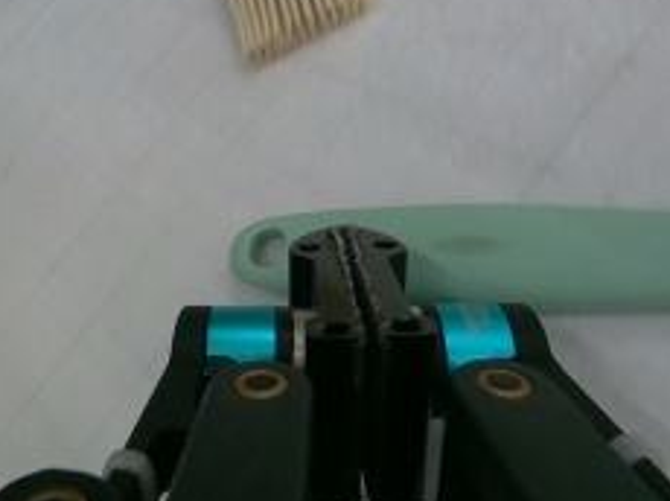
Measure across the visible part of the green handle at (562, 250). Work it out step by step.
Actual size: about 1.6 cm
Edge pixels: (562, 208), (562, 310)
Size in pixels = 310 - 208 = 102 px
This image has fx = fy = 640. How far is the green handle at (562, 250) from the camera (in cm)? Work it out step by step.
Distance from the camera = focal length * actual size / size in pixels = 640 * 1.6 / 102 = 10.0 cm
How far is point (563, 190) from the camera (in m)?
0.104
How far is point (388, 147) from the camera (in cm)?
12.2
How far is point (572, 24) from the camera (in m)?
0.116
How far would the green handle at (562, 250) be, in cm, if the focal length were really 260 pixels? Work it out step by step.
Distance from the camera = focal length * actual size / size in pixels = 260 * 1.6 / 102 = 4.1 cm
